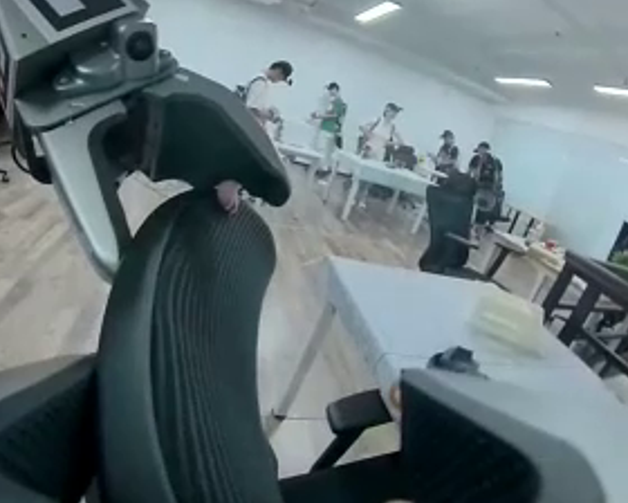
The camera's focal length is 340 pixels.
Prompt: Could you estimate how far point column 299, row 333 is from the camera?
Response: The depth is 190.5 cm.

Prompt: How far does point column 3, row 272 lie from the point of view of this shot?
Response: That's 130.1 cm.

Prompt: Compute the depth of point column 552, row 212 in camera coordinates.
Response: I'd estimate 524.0 cm.

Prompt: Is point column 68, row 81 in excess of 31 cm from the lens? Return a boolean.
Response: false

